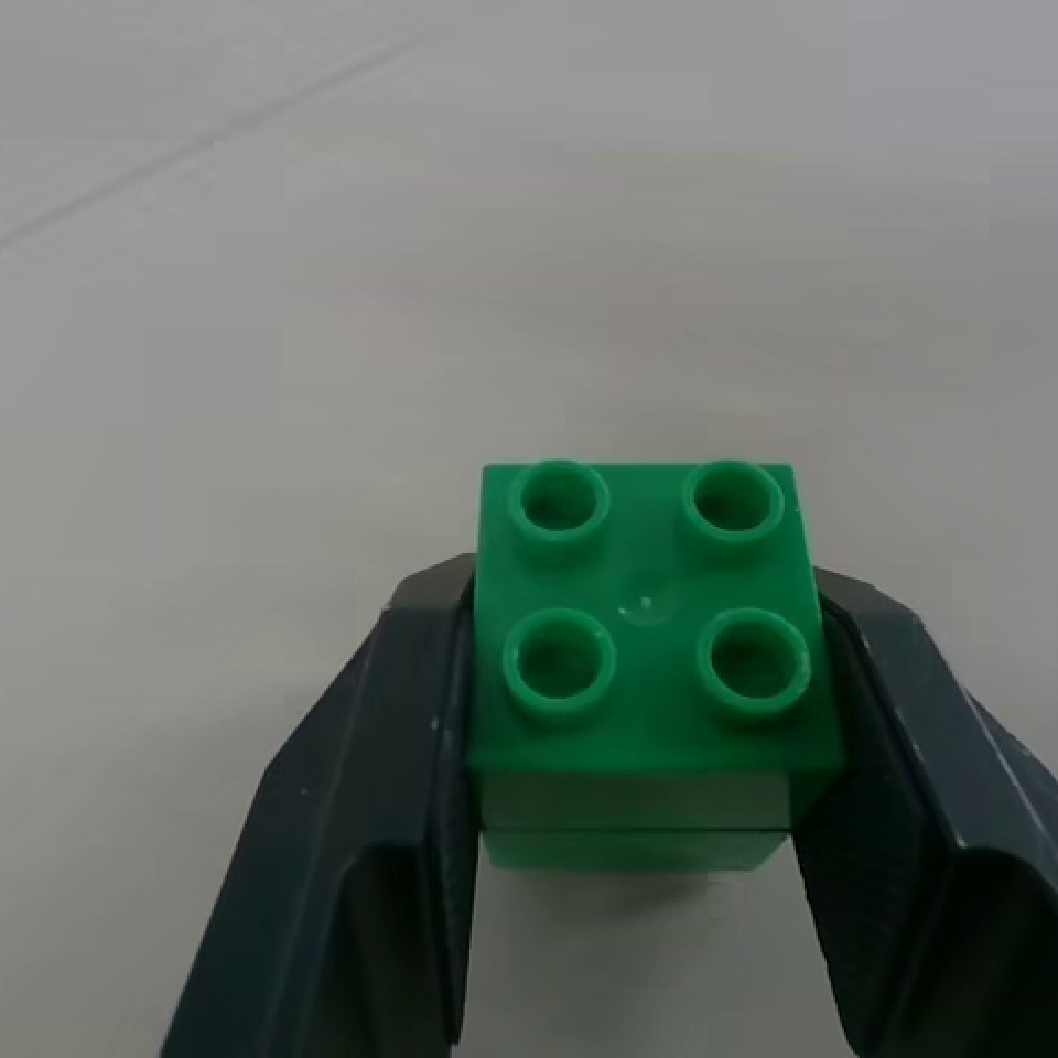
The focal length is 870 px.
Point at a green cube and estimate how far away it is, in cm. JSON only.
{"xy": [646, 655], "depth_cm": 7.5}
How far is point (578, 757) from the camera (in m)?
0.070
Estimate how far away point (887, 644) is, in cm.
7.3
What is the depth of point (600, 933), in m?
0.084
